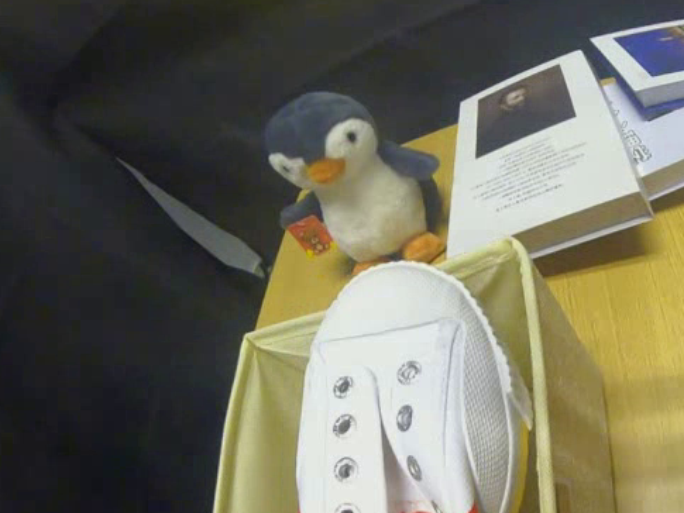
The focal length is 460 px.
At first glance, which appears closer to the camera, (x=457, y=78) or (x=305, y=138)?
(x=305, y=138)

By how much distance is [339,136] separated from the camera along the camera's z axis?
1.308 ft

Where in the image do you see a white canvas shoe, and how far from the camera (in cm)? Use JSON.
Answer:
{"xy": [395, 415], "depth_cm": 13.8}

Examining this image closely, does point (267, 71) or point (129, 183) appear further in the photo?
point (129, 183)

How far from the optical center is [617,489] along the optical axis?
0.230m

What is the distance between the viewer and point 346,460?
138mm

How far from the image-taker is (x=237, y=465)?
0.826 ft

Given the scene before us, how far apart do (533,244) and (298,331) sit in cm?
19.4

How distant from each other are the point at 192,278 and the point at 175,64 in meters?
0.509

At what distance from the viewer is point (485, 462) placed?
4.55 inches

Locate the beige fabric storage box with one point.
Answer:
(571,415)

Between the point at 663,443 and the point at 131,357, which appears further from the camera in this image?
the point at 131,357

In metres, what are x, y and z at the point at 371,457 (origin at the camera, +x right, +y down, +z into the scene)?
(0.007, 0.073, 0.135)

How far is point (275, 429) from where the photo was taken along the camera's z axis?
28.1cm

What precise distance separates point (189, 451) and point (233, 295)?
1.303 ft

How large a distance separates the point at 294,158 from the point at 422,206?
15.1cm

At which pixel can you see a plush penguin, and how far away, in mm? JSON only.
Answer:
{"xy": [354, 183], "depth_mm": 440}

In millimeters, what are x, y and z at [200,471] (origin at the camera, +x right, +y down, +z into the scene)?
(-320, 471, 830)

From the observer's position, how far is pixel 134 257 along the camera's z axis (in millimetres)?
898

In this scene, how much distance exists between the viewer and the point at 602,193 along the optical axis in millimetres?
290
